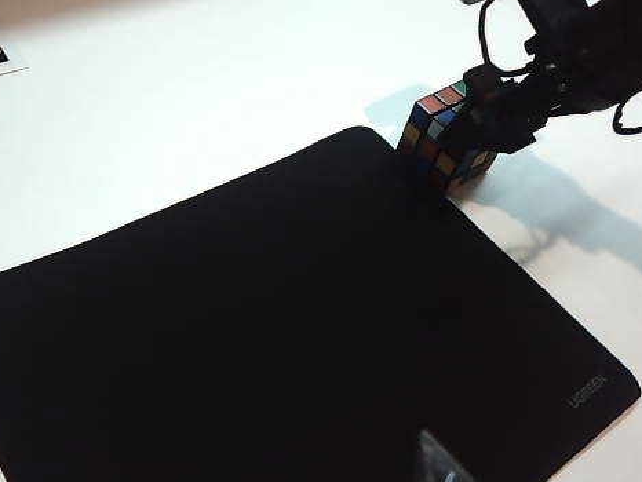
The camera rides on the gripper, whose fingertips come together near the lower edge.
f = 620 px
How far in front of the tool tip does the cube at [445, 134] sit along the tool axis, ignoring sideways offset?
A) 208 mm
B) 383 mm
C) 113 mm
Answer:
B
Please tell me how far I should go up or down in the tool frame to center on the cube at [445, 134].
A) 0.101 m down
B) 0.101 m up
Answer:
A
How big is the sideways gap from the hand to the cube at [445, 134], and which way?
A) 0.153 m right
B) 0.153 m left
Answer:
A
